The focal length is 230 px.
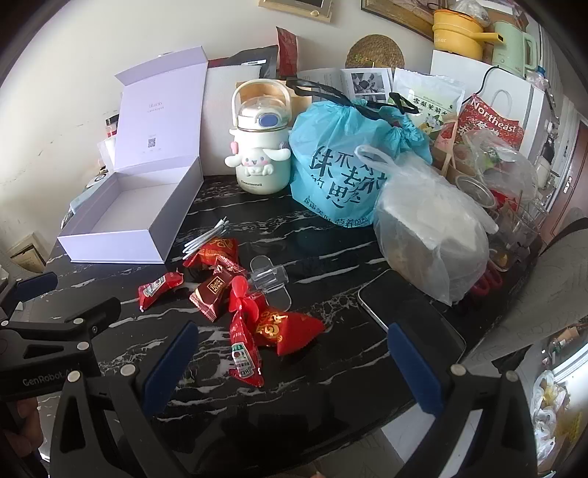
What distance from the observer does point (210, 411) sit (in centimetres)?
15.6

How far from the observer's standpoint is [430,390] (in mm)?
61

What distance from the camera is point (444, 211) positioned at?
20.5 cm

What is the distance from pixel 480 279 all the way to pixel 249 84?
439mm

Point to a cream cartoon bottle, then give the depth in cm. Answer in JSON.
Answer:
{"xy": [259, 154], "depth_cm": 30.7}

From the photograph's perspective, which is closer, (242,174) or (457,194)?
(457,194)

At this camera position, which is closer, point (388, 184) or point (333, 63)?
point (388, 184)

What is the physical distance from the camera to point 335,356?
0.660 feet

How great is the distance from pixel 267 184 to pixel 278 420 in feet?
1.080

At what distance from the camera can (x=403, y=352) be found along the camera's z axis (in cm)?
8.8

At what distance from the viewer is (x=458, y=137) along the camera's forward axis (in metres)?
0.451

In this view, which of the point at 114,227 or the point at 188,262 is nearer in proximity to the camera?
the point at 188,262

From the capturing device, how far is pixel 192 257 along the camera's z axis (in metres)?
0.250

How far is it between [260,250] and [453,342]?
270 millimetres

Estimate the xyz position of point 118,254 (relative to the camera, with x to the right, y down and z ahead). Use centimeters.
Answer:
(-25.1, 0.0, 25.5)

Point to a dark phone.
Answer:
[410,317]

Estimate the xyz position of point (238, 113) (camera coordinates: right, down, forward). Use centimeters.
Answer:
(-8.4, -22.0, 29.6)

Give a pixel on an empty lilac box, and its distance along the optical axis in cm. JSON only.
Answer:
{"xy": [121, 217], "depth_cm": 33.8}

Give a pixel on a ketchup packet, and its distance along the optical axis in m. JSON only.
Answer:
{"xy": [244, 360], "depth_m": 0.180}

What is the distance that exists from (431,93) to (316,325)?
2.038ft

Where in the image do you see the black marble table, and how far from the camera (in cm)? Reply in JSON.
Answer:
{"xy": [331, 257], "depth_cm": 29.2}

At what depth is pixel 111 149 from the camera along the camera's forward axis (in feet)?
1.195

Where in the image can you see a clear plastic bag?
[426, 228]
